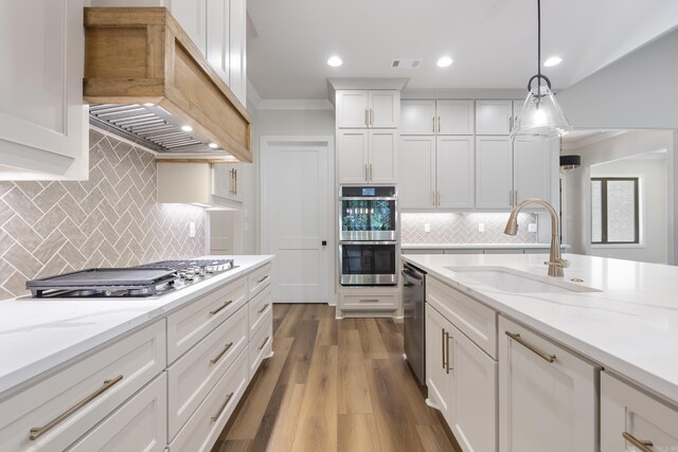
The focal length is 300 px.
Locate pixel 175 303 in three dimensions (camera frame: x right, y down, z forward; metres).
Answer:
(-0.57, 0.27, 1.06)

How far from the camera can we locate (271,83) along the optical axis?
3775mm

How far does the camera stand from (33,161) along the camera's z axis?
2.74ft

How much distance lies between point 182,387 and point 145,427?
8.8 inches

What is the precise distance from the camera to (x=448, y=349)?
156 cm

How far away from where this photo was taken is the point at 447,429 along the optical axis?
5.56 ft

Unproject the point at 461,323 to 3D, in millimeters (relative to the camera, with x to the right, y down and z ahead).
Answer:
(564, 449, 1393)

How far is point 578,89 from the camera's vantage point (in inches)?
159

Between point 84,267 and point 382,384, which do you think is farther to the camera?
point 382,384

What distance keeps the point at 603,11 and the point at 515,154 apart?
165 centimetres

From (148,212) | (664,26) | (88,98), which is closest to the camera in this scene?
(88,98)

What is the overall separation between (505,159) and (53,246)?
14.8 ft

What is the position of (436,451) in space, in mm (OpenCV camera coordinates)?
(498, 1147, 1535)

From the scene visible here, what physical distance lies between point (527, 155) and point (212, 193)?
12.9 ft

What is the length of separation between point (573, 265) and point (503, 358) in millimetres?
1083

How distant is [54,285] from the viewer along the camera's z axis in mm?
1069

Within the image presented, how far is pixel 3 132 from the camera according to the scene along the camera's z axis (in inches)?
29.3

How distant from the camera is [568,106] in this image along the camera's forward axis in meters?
4.07

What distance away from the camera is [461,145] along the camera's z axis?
402 centimetres

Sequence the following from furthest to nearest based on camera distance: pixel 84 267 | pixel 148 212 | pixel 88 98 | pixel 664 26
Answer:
pixel 664 26, pixel 148 212, pixel 84 267, pixel 88 98

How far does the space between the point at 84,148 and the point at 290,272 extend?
136 inches

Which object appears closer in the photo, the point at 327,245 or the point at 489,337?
the point at 489,337

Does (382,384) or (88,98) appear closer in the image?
(88,98)
